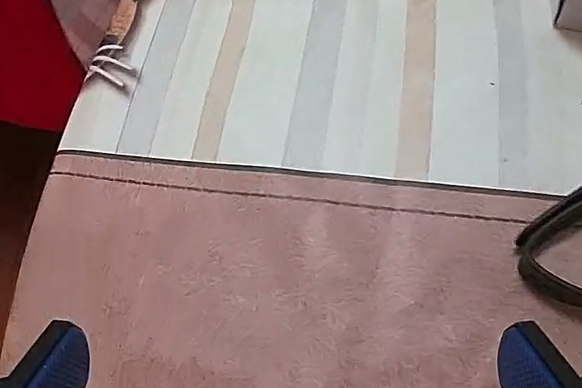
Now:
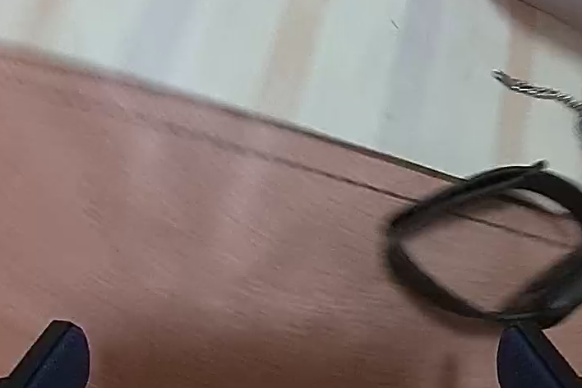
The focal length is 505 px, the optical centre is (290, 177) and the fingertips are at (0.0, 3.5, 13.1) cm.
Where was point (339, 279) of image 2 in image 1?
[485, 296]
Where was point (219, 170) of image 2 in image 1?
[375, 229]
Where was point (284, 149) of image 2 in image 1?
[423, 203]
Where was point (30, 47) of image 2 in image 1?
[204, 160]
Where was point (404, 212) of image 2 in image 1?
[526, 232]
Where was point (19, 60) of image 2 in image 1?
[197, 172]
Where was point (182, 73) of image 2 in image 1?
[330, 160]
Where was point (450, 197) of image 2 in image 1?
[559, 212]
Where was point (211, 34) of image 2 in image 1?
[347, 125]
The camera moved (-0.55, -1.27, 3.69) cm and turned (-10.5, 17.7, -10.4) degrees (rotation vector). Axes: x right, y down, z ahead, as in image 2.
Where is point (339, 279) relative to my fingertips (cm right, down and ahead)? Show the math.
Same point in image 1: (485, 296)
Lens distortion: too large to triangulate
Depth by eye ≈ 14.7 cm
Right of the camera = (x - centre x) × depth / focal length = (339 - 290) × 14.7 / 505 = 1.4 cm
Down from the camera = (y - centre y) × depth / focal length = (279 - 177) × 14.7 / 505 = 3.0 cm
From the fingertips = (right, down, depth) - fingertips = (1.4, 3.0, 14.7) - (0.0, 3.5, 13.1) = (1.4, -0.5, 1.6) cm
If I closed now, would that point be between the fingertips? no
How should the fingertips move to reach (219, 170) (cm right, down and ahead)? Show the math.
Same point in image 1: (375, 229)
Lens distortion: small
Corrected for the turn = (375, 229) rotated by (10.5, -17.7, 10.4) degrees = (216, 136)
Disparity in y = 136 - 170 = -34 px
Pixels from centre = 136 - 177 = -41 px
Depth = (focal length × move down - pixels from centre × move ahead) / disparity = (505 × (-1.27) - (-41) × 3.69) / (-34) = (-641.35 - (-151.29)) / (-34) = -490.06 / (-34) = 14.4 cm
Right of the camera = (x - centre x) × depth / focal length = (219 - 290) × 14.4 / 505 = -2.0 cm
Down from the camera = (y - centre y) × depth / focal length = (170 - 177) × 14.4 / 505 = -0.2 cm
From the fingertips = (right, down, depth) - fingertips = (-2.0, -0.2, 14.4) - (0.0, 3.5, 13.1) = (-2.0, -3.7, 1.3) cm
If I closed now, would that point be between the fingertips? no
